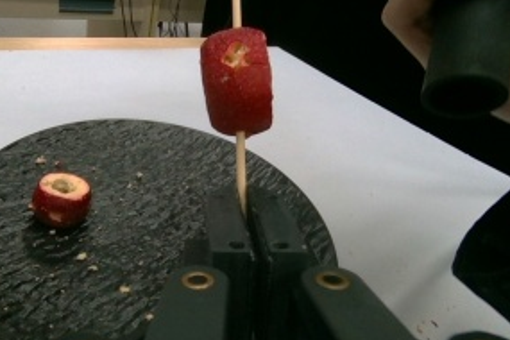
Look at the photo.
true width of the red fruit chunk near [61, 201]: 0.029m.
sensor-to-round black plate distance: 0.179m.
the red fruit chunk near [61, 201] depth value: 0.199m.
